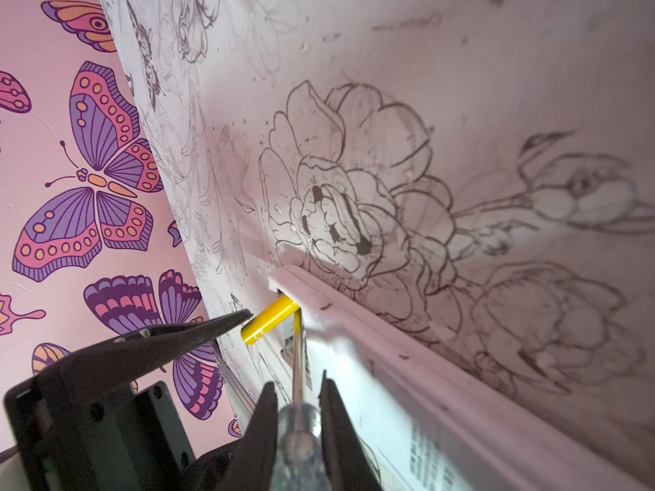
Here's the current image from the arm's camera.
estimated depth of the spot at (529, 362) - 7.5 cm
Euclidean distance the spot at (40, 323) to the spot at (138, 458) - 37.6 cm
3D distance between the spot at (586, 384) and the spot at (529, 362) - 1.0 cm
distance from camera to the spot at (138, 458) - 13.8 cm
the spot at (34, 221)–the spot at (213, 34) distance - 40.6 cm
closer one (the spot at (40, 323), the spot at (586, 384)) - The spot at (586, 384)
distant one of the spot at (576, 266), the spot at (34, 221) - The spot at (34, 221)
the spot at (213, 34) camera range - 13.5 cm
